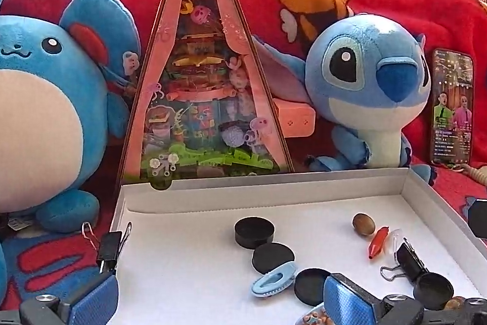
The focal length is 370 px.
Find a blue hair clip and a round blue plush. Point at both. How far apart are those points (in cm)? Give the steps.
Blue hair clip: at (273, 280), depth: about 25.9 cm
Round blue plush: at (3, 113), depth: about 23.9 cm
Gap across the image: about 23.6 cm
Depth gap = 25.9 - 23.9 = 2.0 cm
Distance = sqrt(gap across the image^2 + depth gap^2) = sqrt(23.6^2 + 2.0^2) = 23.7 cm
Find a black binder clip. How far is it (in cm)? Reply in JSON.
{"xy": [406, 262], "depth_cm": 27.0}
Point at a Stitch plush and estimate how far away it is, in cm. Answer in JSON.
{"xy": [366, 84], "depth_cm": 31.3}
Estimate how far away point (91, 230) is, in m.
0.317
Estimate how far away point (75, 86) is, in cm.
27.9
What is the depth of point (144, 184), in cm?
33.1
